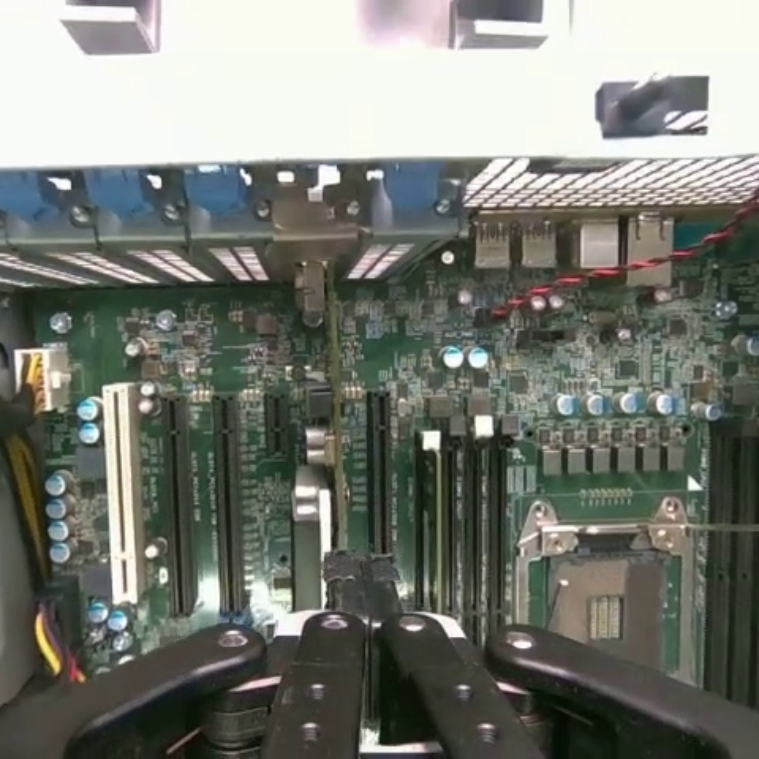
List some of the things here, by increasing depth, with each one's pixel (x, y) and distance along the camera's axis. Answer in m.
1. blue plastic clip: [124, 193]; 0.128 m
2. blue plastic clip: [220, 190]; 0.129 m
3. blue plastic clip: [408, 187]; 0.131 m
4. white PCI slot: [122, 449]; 0.239 m
5. blue silver capacitor: [90, 408]; 0.243 m
6. black PCIe slot: [176, 415]; 0.244 m
7. blue silver capacitor: [89, 434]; 0.244 m
8. blue silver capacitor: [59, 532]; 0.245 m
9. blue silver capacitor: [59, 552]; 0.245 m
10. blue silver capacitor: [97, 614]; 0.248 m
11. blue silver capacitor: [593, 405]; 0.248 m
12. black PCIe slot: [378, 437]; 0.249 m
13. blue silver capacitor: [628, 404]; 0.249 m
14. black PCIe slot: [226, 449]; 0.249 m
15. blue silver capacitor: [565, 405]; 0.250 m
16. blue silver capacitor: [117, 620]; 0.250 m

